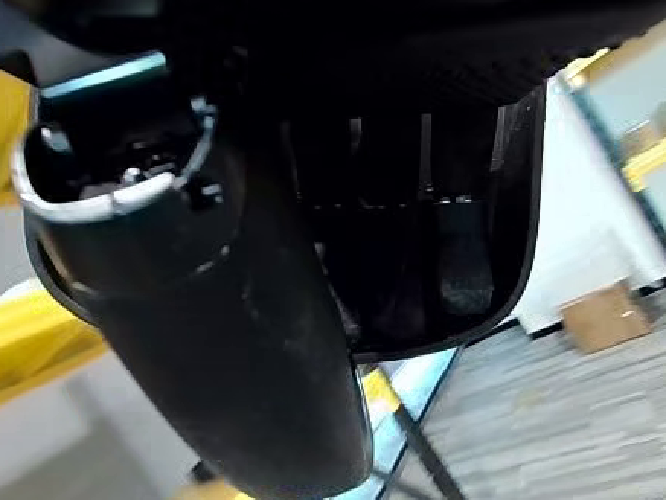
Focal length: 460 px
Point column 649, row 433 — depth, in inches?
45.7 inches
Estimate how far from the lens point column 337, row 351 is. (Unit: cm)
7.0 centimetres
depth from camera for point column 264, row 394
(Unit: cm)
6.5 centimetres
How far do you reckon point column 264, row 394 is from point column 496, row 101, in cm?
5.2 centimetres
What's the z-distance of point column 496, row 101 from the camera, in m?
0.064 metres
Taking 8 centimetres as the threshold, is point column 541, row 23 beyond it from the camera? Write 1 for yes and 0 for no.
0
